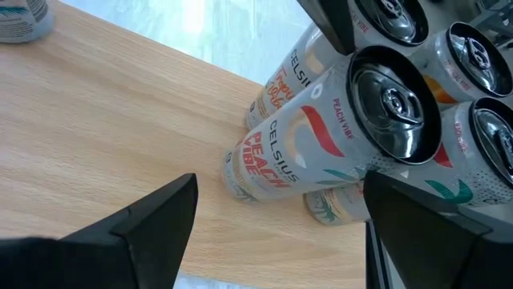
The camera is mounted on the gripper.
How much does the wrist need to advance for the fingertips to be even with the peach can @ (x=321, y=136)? 1.0 in
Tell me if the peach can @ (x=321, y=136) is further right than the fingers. Yep
